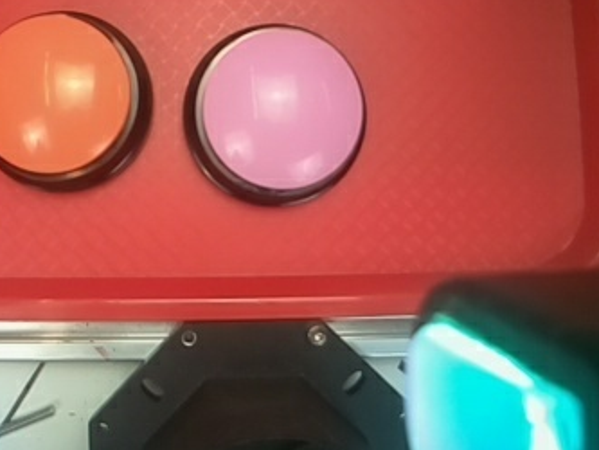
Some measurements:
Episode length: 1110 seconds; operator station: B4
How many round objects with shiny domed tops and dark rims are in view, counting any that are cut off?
There are two of them.
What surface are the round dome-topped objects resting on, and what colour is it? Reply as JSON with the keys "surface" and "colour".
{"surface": "tray", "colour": "red"}
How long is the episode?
1110 seconds
Say the depth of the surface at 44,254.
280 mm
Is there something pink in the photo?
Yes, there is a round object with a pink top.
